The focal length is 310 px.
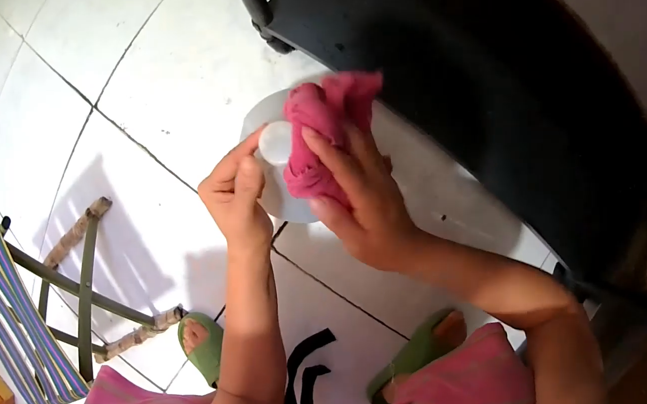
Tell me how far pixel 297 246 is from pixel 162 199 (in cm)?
28.0

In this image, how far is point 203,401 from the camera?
325mm

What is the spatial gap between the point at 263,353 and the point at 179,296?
34.5 cm

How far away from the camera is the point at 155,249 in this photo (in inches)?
21.86

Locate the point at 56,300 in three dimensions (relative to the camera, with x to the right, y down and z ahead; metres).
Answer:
(-0.720, 0.275, 0.572)

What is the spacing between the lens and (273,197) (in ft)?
1.123

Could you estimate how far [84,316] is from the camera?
0.365m

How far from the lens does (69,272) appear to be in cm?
56.2

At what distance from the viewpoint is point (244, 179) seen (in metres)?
0.249

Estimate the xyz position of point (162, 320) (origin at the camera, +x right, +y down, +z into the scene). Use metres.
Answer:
(-0.333, 0.250, 0.549)

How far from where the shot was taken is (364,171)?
259 millimetres

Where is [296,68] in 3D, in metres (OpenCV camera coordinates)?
(-0.046, -0.240, 0.519)

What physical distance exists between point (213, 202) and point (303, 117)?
4.53 inches

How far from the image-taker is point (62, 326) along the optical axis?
1.910ft

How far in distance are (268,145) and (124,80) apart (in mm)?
506

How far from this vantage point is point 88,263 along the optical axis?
44.4 centimetres

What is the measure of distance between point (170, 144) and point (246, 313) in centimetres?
38.5
